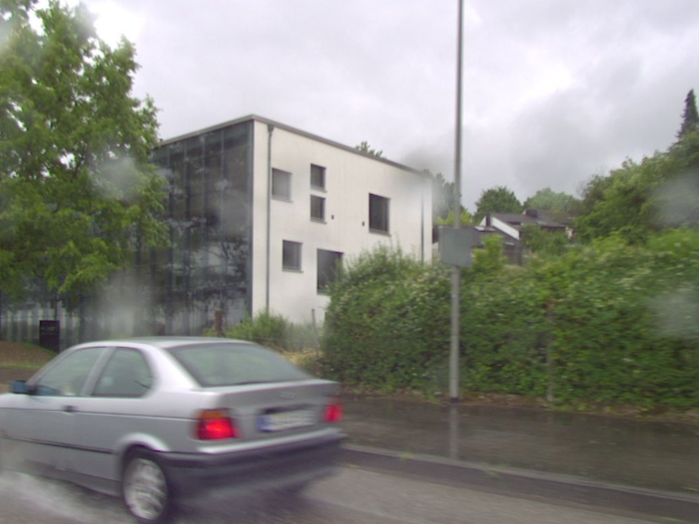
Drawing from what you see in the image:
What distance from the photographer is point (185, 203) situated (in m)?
33.4

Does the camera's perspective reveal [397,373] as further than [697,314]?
Yes

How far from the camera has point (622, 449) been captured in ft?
34.9

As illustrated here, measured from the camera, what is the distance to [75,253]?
2489cm

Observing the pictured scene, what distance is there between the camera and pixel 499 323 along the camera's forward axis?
12292mm

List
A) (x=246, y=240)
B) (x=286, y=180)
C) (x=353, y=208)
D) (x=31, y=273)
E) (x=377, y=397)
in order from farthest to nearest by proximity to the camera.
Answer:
1. (x=353, y=208)
2. (x=286, y=180)
3. (x=246, y=240)
4. (x=31, y=273)
5. (x=377, y=397)

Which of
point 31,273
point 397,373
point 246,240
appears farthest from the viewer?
point 246,240

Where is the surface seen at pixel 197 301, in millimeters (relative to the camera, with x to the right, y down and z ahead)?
(-6940, 1749, 32046)

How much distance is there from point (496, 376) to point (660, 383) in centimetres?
275

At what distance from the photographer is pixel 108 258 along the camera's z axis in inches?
1057

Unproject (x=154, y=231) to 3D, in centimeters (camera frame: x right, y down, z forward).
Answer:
(-786, -120, 2835)

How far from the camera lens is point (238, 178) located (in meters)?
31.1

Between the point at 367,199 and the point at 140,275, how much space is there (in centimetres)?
1220

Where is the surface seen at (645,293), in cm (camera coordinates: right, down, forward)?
(436, 46, 1084)

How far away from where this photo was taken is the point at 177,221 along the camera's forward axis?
33.7 meters

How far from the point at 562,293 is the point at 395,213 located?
27.4m

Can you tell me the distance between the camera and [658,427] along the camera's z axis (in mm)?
10350

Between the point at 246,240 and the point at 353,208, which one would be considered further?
the point at 353,208

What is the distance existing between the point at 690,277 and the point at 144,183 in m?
21.7

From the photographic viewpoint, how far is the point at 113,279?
1210 inches

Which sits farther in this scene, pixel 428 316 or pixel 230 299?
pixel 230 299

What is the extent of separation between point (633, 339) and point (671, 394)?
92 cm

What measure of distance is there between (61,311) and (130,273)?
1246cm
